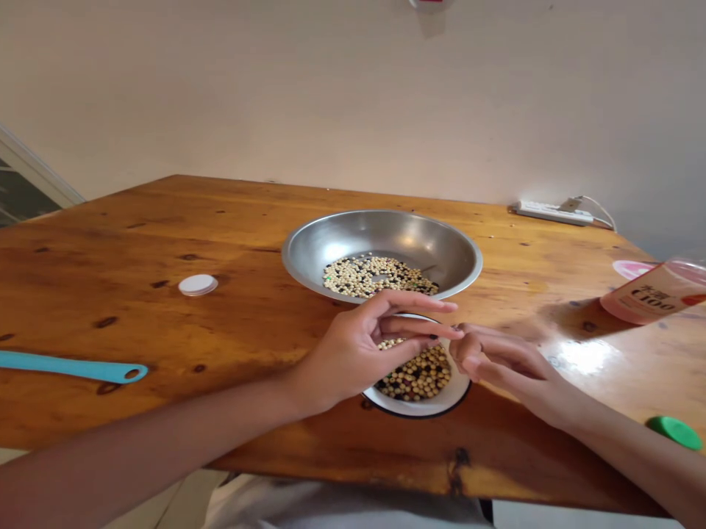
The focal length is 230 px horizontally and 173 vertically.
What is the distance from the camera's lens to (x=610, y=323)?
275mm

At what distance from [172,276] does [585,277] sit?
65.5 centimetres

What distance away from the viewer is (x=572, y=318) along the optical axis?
28.1cm

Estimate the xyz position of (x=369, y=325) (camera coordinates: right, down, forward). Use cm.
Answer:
(1.2, 5.8, 16.3)

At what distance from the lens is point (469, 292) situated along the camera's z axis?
1.065ft

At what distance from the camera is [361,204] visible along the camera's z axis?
58.1cm

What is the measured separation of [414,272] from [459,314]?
0.345 feet

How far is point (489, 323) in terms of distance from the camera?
0.912ft

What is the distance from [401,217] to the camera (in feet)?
1.07

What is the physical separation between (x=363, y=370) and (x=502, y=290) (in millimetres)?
284

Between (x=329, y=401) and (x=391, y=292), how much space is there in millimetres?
103

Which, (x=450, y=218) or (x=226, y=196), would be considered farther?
(x=226, y=196)

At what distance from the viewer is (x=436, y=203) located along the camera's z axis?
593mm

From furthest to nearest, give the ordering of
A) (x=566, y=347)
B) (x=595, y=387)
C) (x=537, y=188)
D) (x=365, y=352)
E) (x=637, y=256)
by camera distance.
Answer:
1. (x=537, y=188)
2. (x=637, y=256)
3. (x=566, y=347)
4. (x=595, y=387)
5. (x=365, y=352)

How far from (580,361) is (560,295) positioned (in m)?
0.13

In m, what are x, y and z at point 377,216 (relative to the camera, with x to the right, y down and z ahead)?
(0.037, -0.094, 0.333)

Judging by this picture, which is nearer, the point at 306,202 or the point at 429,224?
the point at 429,224

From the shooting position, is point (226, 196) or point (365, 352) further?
point (226, 196)

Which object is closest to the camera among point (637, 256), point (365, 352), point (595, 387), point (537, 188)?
point (365, 352)

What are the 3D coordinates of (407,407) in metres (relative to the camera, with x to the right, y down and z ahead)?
(0.043, 0.149, 0.177)

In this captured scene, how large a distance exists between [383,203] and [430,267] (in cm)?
32.1

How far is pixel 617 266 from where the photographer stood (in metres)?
0.38

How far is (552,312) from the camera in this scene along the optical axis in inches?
11.47
